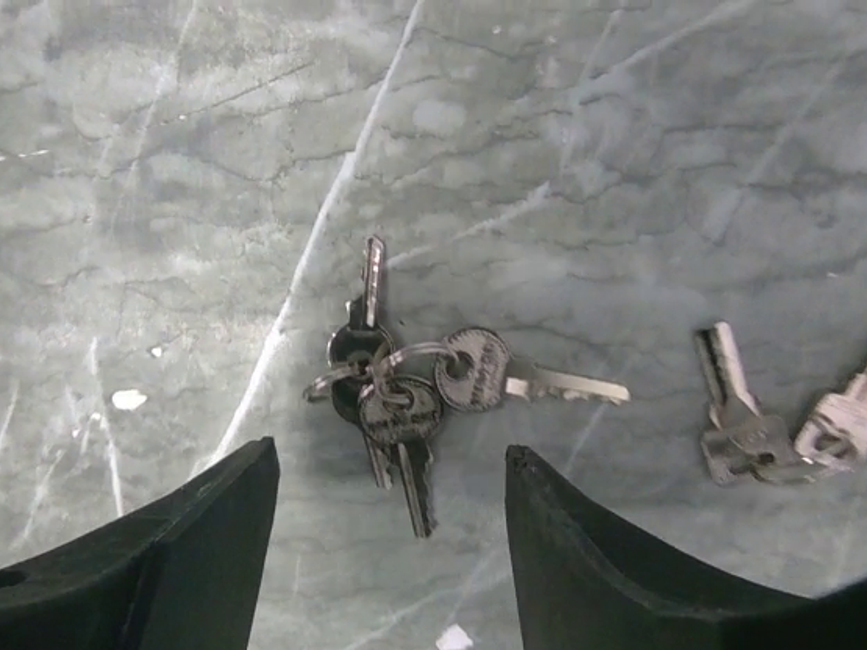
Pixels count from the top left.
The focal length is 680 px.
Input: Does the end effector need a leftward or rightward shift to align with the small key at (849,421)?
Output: right
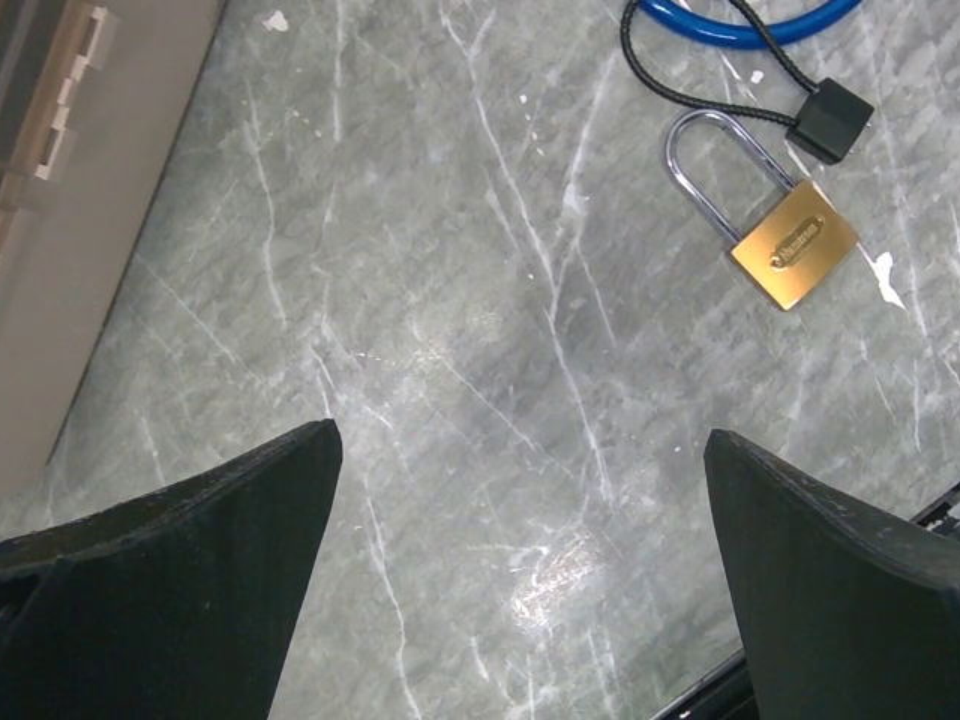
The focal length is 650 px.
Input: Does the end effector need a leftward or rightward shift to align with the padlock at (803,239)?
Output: right
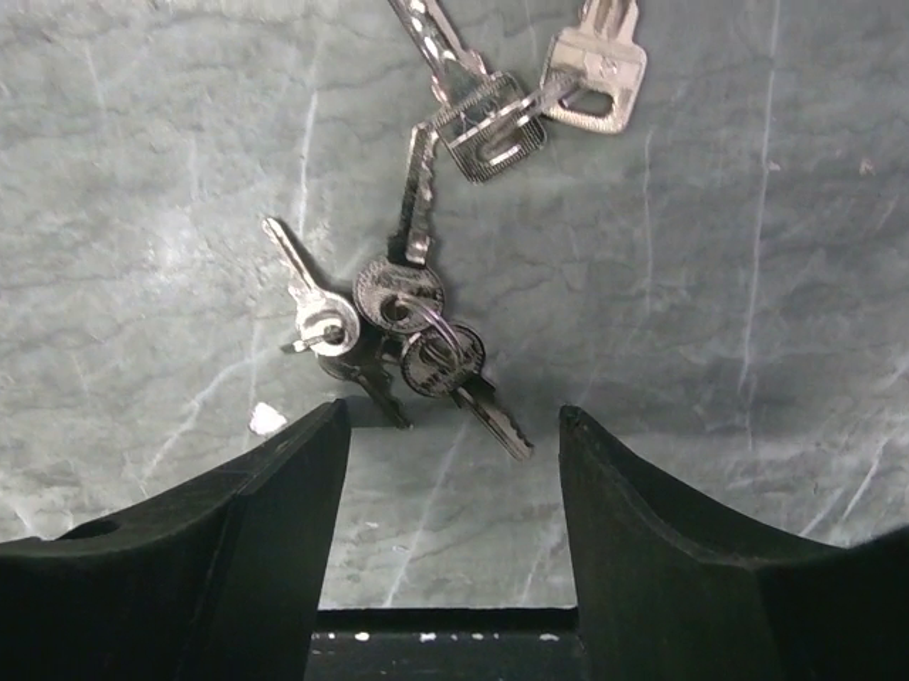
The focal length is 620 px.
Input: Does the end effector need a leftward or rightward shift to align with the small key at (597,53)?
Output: right
